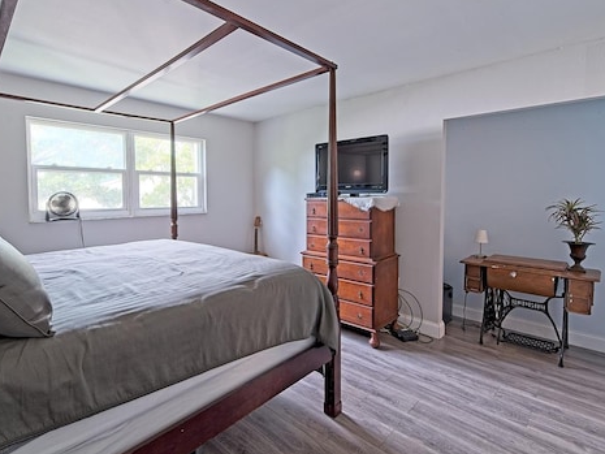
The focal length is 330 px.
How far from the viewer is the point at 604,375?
267 centimetres

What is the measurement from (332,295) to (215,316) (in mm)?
843

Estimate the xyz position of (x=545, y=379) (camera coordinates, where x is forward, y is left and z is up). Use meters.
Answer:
(2.59, -1.70, -1.07)

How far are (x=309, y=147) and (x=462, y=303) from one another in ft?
8.05

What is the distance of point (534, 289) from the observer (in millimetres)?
2890

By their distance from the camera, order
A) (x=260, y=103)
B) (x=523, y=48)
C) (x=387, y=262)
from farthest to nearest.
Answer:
1. (x=260, y=103)
2. (x=387, y=262)
3. (x=523, y=48)

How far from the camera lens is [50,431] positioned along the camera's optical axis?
37.3 inches

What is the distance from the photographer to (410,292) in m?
3.47

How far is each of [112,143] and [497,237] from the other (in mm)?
4164

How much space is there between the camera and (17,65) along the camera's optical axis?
2439 millimetres

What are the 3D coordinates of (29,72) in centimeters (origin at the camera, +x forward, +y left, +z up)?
(258, 235, 133)

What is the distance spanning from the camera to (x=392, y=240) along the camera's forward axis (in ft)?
11.0

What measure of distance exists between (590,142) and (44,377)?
4.01 metres

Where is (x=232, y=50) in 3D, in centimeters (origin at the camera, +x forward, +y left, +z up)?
(237, 53, 132)

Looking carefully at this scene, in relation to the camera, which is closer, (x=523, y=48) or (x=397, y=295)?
(x=523, y=48)

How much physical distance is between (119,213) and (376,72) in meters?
2.96

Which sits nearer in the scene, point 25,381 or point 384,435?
point 25,381

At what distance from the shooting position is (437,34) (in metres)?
2.26

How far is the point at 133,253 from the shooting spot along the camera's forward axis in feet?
7.87

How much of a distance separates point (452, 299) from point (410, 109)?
6.68ft

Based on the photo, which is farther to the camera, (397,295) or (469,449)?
(397,295)

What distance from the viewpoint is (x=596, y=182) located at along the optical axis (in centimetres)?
305

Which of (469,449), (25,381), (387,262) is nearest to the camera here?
(25,381)
